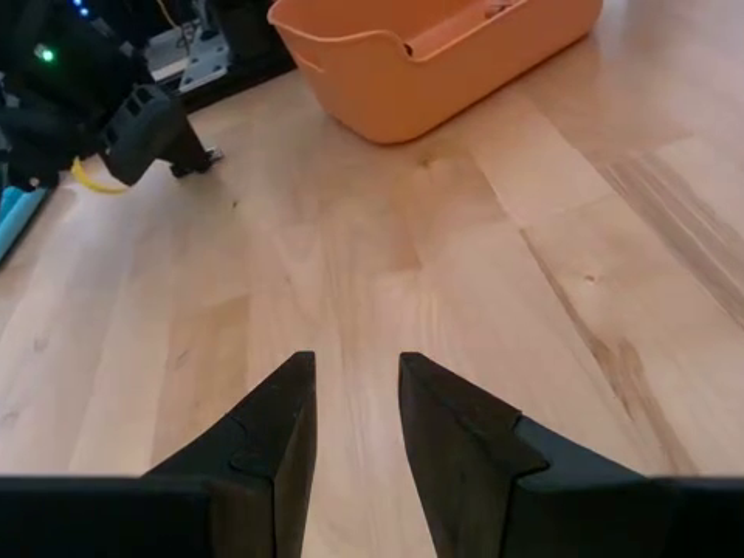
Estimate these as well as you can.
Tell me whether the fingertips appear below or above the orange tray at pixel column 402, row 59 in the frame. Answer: Below
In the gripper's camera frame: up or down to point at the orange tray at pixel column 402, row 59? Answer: Up
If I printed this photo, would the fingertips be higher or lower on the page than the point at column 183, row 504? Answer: Higher
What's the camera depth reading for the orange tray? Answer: 0.269 metres
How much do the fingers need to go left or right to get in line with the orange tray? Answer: 0.032 metres to the right
